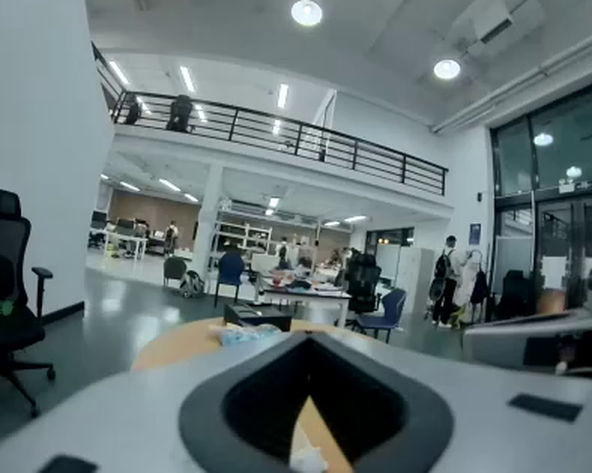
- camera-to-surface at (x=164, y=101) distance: 4.3 m
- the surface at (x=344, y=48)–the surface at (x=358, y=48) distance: 0.3 m
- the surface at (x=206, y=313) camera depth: 3.0 m
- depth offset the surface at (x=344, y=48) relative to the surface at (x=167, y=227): -1.7 m
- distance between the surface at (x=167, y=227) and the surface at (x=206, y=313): 3.6 m
